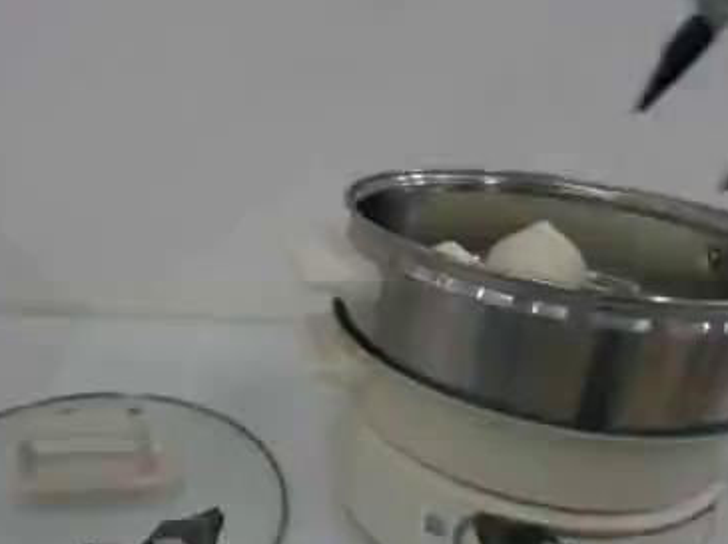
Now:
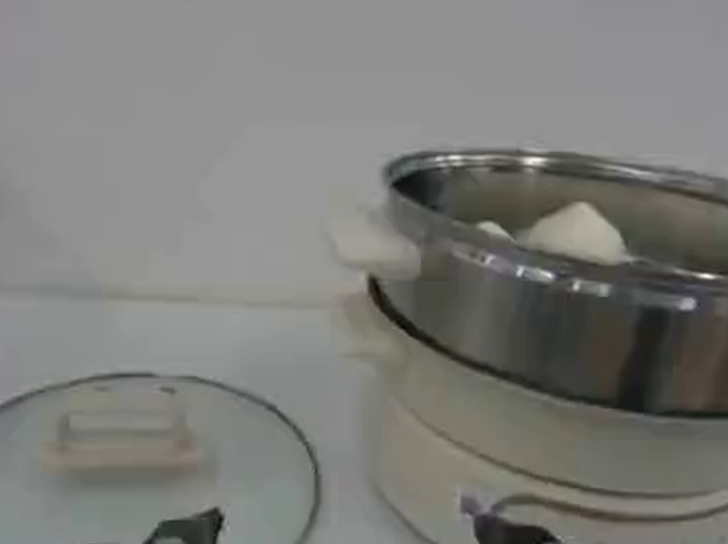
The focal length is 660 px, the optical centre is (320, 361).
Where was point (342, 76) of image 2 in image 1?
[309, 96]
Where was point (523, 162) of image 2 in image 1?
[485, 181]
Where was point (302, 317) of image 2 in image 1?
[271, 335]
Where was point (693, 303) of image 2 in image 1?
[647, 325]
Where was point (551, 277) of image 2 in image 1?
[510, 300]
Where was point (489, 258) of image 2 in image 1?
[449, 280]
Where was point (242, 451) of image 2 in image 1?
[209, 471]
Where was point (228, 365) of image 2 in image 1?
[196, 384]
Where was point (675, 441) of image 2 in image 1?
[633, 459]
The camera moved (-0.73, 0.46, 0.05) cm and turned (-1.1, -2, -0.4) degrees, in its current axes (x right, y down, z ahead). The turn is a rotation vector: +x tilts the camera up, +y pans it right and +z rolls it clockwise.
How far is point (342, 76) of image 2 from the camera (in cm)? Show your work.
In image 1: (309, 96)
Lens distortion: small
Without the rotation = (309, 96) rotated by (1.1, 2, 0.4) degrees = (334, 81)
Shift in x = 334 - 342 = -8 px, too small to triangulate
Estimated depth ~ 65.4 cm
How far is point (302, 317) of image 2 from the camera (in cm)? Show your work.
In image 1: (271, 335)
Lens distortion: small
Without the rotation = (271, 335) rotated by (1.1, 2, 0.4) degrees = (294, 322)
Shift in x = 294 - 302 = -8 px, too small to triangulate
Estimated depth ~ 74.4 cm
